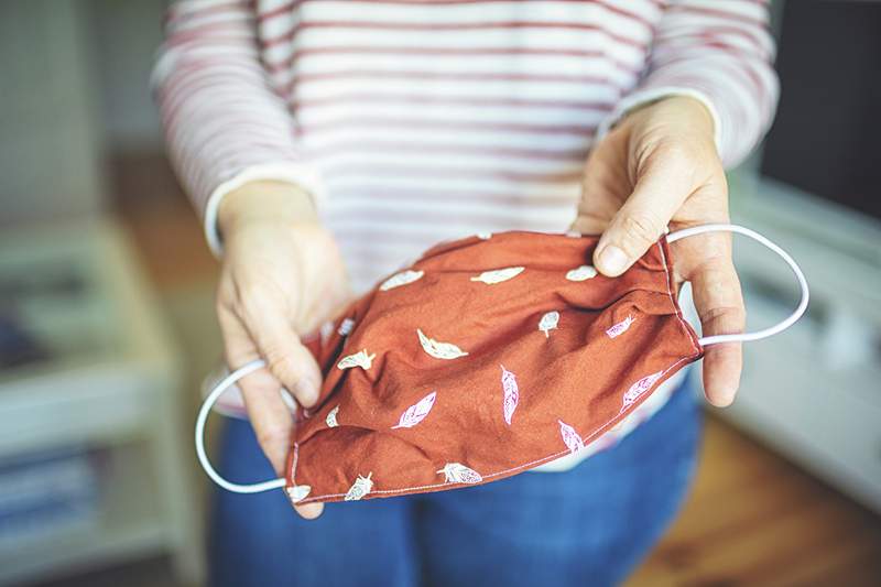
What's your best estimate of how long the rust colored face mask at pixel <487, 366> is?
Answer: approx. 280 mm
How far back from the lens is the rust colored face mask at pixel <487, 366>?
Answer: approx. 548 mm
